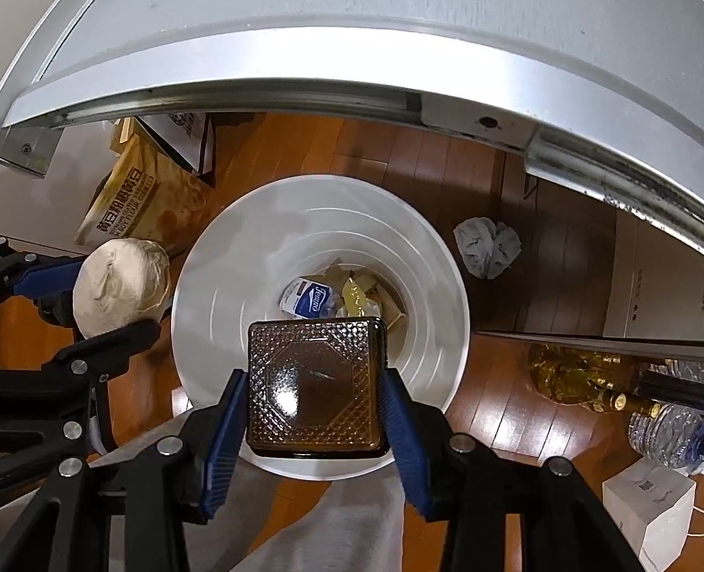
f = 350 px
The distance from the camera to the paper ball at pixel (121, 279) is thirteen centimetres.
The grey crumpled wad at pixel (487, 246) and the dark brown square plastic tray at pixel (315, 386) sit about sixty-nine centimetres from each other.
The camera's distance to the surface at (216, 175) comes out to eighty-eight centimetres.
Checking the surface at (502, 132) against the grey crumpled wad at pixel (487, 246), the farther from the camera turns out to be the grey crumpled wad at pixel (487, 246).
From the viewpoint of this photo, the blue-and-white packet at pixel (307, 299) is forty-six centimetres away.
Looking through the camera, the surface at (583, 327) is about sixty-nine centimetres away.
